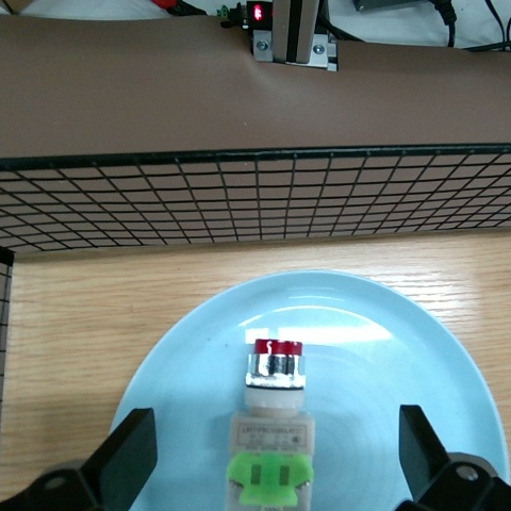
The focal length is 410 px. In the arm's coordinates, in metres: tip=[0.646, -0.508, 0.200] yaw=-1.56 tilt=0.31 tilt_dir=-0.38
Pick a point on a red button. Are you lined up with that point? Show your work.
Red button: pixel (273, 411)
Where the gripper would land: (277, 407)
Error right in the picture ≈ -0.002 m
Error up in the picture ≈ -0.002 m
Picture right, in the arm's axes = (cos(yaw), sin(yaw)) = (cos(-1.56), sin(-1.56)) = (0.011, -1.000)
Picture up, in the arm's axes = (-sin(yaw), cos(yaw)) = (1.000, 0.011)
Move = error right × picture right + error up × picture up = -0.002 × (0.011, -1.000) + (-0.002) × (1.000, 0.011) = (-0.002, 0.002) m
Goal = tip + move = (0.646, -0.508) + (-0.002, 0.002) = (0.644, -0.506) m
Distance to move = √((-0.002)² + 0.002²) = 0.003 m
Lined up (within 0.02 m)? 0.003 < 0.02, so yes
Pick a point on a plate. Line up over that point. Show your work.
Plate: pixel (419, 351)
Where the gripper would land: (277, 407)
Error right in the picture ≈ 0.076 m
Error up in the picture ≈ 0.022 m
Picture right, in the arm's axes = (cos(yaw), sin(yaw)) = (cos(-1.56), sin(-1.56)) = (0.011, -1.000)
Picture up, in the arm's axes = (-sin(yaw), cos(yaw)) = (1.000, 0.011)
Move = error right × picture right + error up × picture up = 0.076 × (0.011, -1.000) + 0.022 × (1.000, 0.011) = (0.023, -0.076) m
Goal = tip + move = (0.646, -0.508) + (0.023, -0.076) = (0.669, -0.584) m
Distance to move = √(0.023² + (-0.076)²) = 0.079 m
Lined up before the move (within 0.02 m)? 0.079 ≥ 0.02, so no
